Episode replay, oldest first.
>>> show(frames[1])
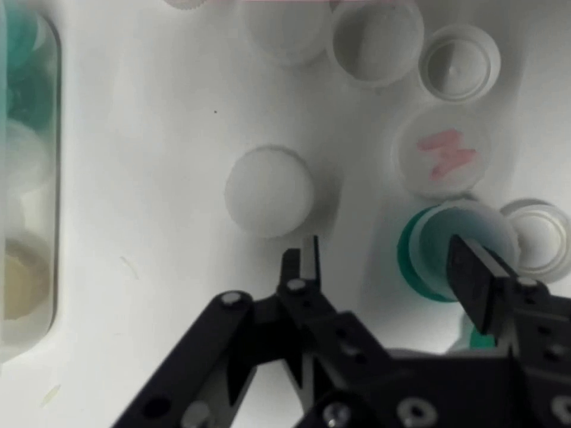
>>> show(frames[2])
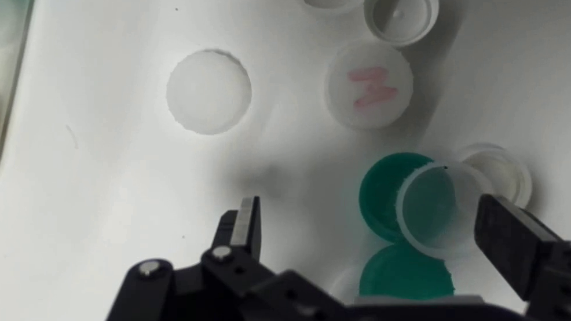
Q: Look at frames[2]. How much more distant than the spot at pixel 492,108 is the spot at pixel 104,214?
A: 32 millimeters
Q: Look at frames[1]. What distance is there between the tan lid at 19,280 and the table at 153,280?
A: 57 millimeters
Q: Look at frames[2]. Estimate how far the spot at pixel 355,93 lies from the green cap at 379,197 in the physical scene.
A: 49 millimeters
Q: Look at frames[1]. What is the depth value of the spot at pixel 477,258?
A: 134 millimeters
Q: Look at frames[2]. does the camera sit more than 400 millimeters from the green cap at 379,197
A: no
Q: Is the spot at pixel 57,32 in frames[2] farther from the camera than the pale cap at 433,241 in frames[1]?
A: yes
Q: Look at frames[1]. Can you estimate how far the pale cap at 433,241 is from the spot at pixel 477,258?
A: 33 millimeters
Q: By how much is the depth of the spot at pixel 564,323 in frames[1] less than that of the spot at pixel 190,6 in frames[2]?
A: 105 millimeters
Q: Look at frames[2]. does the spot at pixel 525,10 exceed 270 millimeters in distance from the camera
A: no
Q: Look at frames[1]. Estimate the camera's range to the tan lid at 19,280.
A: 190 millimeters
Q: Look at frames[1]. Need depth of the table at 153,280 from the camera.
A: 200 millimeters
